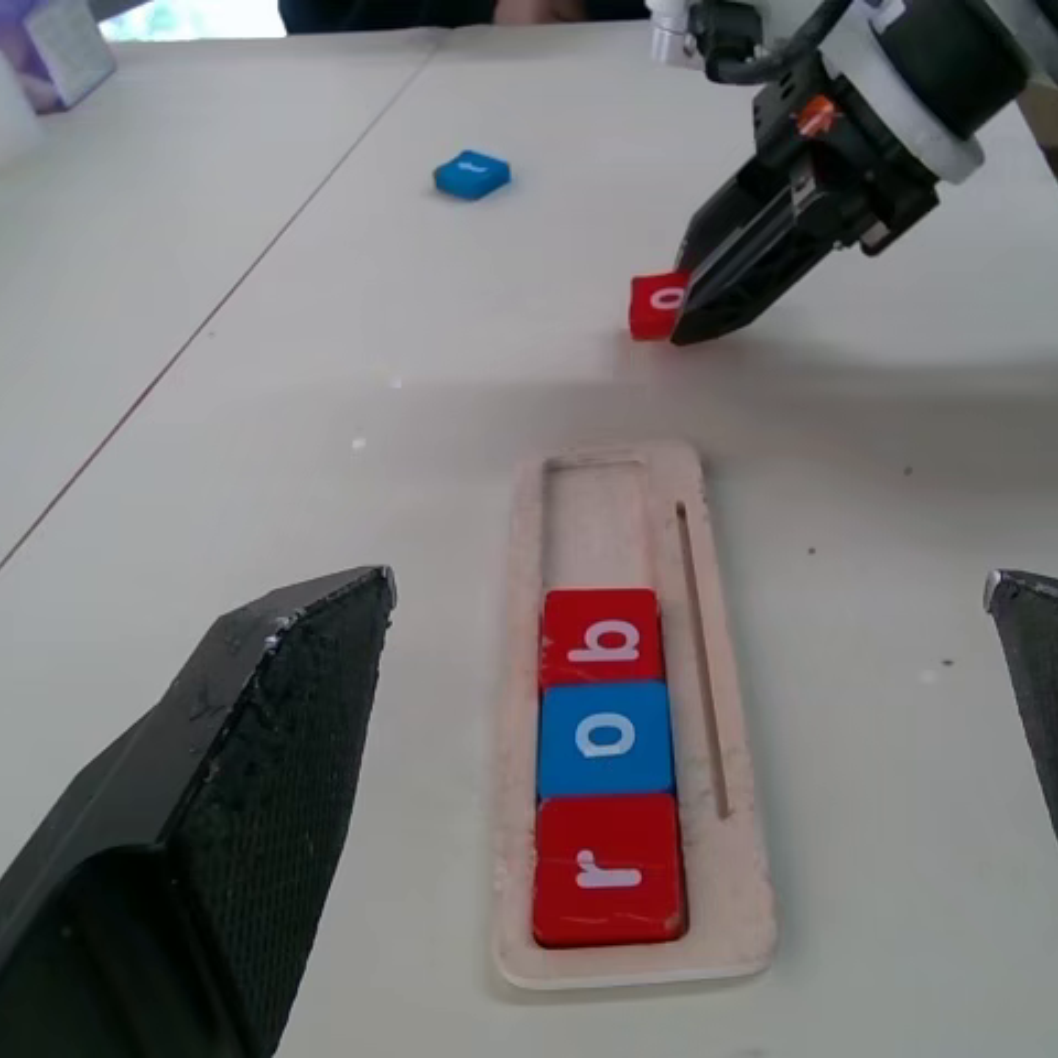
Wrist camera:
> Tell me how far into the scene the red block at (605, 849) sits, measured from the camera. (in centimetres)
around 18.0 centimetres
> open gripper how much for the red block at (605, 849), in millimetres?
around 29 millimetres
